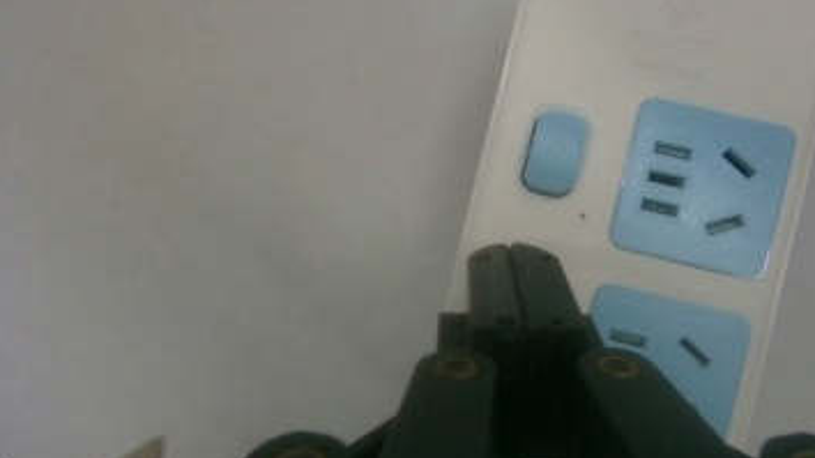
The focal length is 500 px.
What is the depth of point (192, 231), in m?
0.147
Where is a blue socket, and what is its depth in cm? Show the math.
Pixel: (701, 187)
Edges: (625, 170), (780, 206)
Apparent size = √((780 − 625)² + (206 − 170)²) = 159 px
Real size ≈ 3.4 cm
Depth = focal length × real size / apparent size = 500 × 3.4 / 159 = 10.7 cm
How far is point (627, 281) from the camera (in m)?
0.110
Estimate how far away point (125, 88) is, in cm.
14.9
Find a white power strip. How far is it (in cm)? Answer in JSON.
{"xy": [668, 192], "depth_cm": 10.9}
